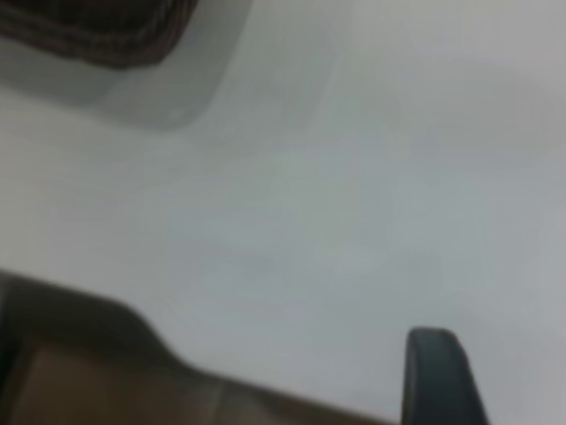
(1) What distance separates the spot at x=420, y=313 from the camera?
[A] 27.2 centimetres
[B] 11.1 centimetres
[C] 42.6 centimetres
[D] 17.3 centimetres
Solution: [C]
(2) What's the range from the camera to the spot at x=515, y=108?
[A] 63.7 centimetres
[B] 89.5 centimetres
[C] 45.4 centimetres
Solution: [C]
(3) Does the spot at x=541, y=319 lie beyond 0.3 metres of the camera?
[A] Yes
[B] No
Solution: [A]
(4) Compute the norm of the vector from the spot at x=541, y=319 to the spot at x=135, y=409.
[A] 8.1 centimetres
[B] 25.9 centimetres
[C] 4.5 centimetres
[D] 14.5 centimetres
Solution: [B]
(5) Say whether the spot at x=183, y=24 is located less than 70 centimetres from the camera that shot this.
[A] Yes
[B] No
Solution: [A]
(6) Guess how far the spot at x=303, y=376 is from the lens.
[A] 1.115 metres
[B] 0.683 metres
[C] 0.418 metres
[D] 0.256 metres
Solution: [C]
